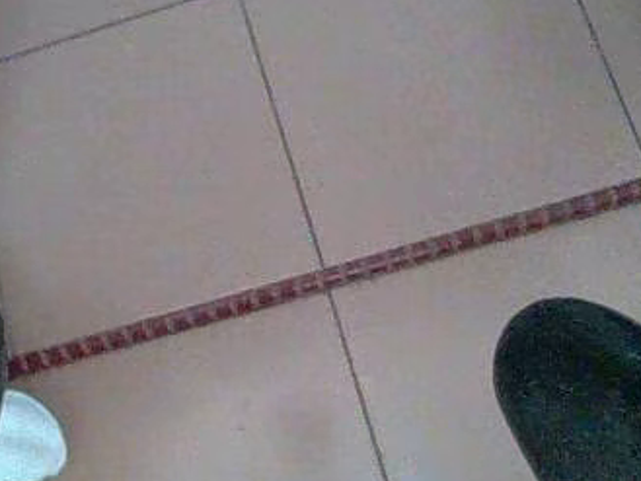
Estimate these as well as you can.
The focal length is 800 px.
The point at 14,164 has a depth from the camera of 73.7 centimetres.
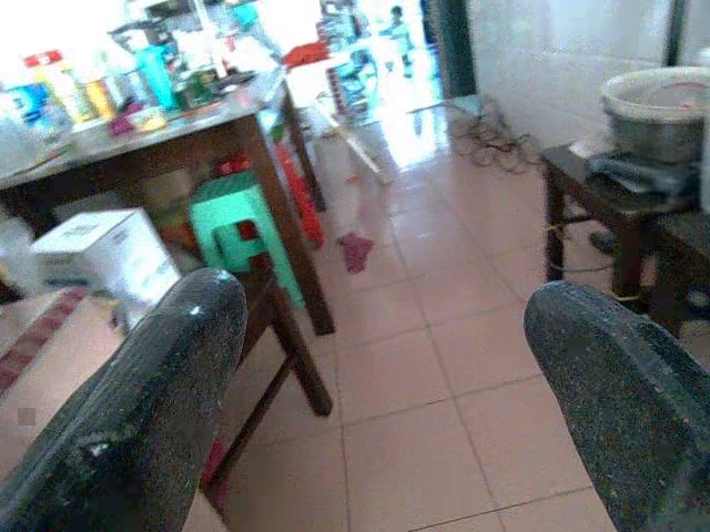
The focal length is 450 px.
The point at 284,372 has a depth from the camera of 89.7 centimetres.
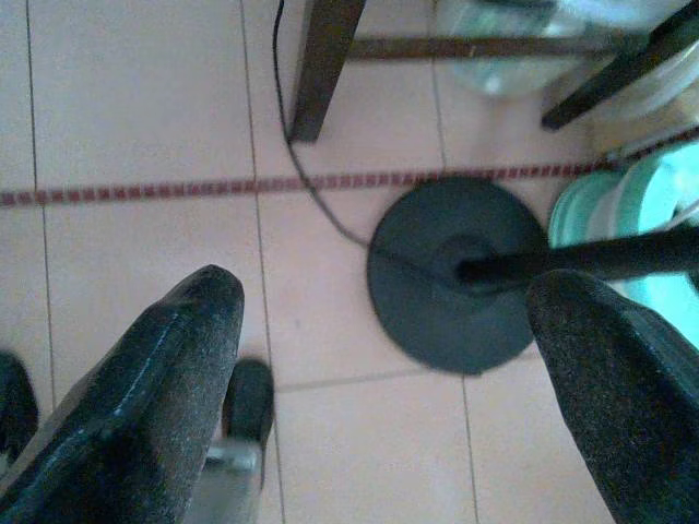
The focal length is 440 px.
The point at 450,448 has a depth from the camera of 70.6 centimetres.
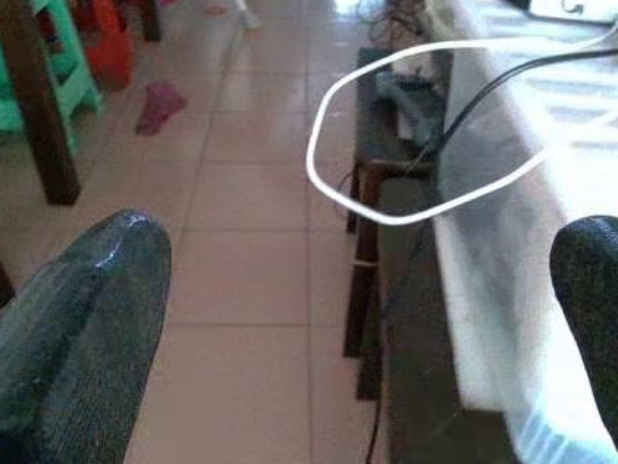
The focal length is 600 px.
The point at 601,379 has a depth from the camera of 9.1 centimetres.
